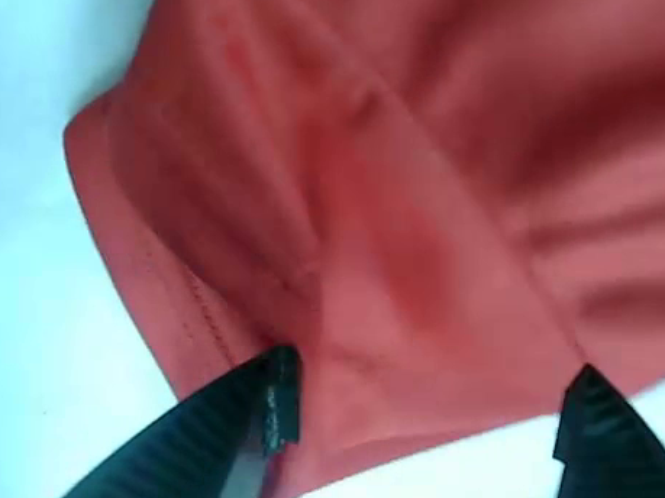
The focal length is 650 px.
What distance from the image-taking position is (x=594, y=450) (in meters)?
0.097

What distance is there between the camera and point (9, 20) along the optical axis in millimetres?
130

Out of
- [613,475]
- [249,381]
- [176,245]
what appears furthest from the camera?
[176,245]

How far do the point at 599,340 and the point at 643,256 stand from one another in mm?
23

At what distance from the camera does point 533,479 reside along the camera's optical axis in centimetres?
17.7

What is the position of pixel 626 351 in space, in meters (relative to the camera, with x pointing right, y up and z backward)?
(0.072, -0.025, -0.158)

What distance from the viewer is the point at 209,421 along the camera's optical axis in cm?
10.7

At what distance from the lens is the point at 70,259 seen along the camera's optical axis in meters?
0.147

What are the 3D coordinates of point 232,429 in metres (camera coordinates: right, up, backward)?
(-0.016, -0.030, -0.106)

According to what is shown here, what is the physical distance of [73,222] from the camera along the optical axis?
0.144m

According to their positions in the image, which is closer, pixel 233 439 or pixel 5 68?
pixel 233 439

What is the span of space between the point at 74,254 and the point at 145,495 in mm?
74

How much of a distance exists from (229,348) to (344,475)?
0.051 meters

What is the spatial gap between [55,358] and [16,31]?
73mm

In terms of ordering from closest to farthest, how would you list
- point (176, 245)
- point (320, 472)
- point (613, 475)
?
point (613, 475)
point (176, 245)
point (320, 472)

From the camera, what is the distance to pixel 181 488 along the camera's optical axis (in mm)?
91

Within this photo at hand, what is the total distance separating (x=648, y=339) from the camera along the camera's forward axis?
15.7 centimetres

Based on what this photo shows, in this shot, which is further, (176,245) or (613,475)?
(176,245)

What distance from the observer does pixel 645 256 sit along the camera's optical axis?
0.497 feet

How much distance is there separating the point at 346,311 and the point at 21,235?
74mm

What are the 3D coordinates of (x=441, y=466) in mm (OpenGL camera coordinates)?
(29, -59, -174)

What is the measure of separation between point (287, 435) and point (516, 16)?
0.320ft

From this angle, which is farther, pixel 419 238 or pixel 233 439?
pixel 419 238
